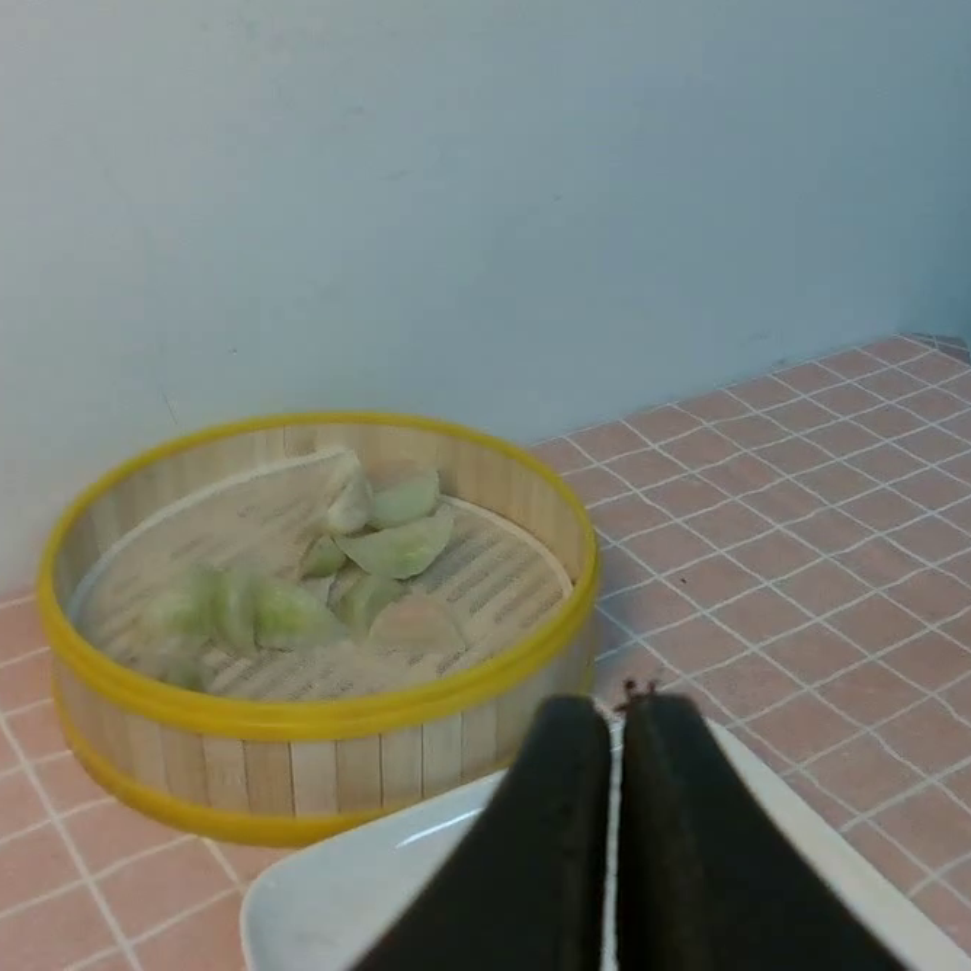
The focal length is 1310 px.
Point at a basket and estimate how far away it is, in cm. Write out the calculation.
Location: (336, 733)
Edges: (53, 668), (595, 581)
Apparent size = sqrt((595 - 53)**2 + (668 - 581)**2) = 549 px
Physical size ~ 23.9 cm
Depth = focal length * physical size / apparent size = 1310 * 23.9 / 549 = 57.0 cm
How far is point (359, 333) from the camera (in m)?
0.751
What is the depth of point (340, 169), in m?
0.694
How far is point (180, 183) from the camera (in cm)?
64.5
